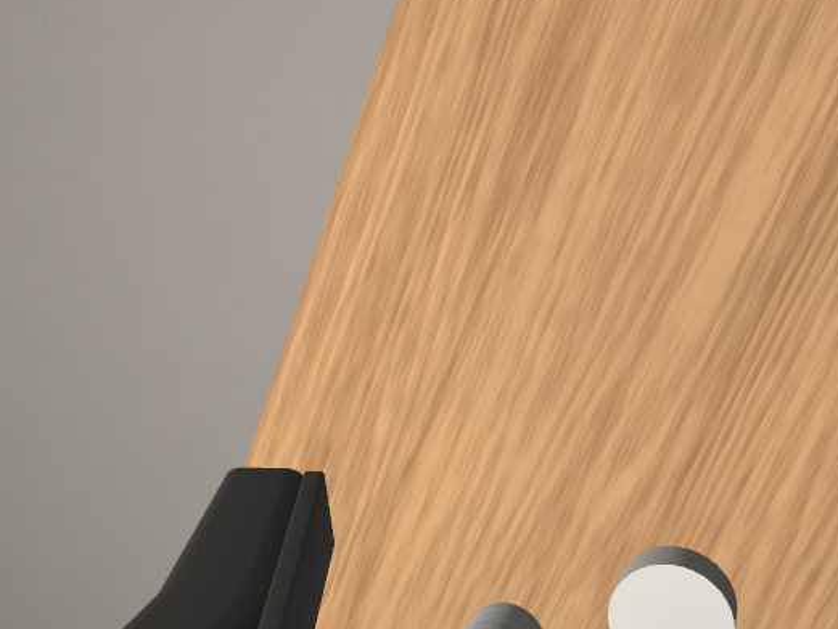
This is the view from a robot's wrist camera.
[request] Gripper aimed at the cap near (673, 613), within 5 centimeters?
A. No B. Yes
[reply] A
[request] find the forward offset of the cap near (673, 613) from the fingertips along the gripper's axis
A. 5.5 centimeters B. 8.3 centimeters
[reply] B
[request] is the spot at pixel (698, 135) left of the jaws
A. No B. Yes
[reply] A
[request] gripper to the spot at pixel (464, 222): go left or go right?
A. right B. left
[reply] B
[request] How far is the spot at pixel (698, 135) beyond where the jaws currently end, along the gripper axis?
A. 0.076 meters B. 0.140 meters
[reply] B
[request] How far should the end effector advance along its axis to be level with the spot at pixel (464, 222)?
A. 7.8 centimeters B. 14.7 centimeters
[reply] B
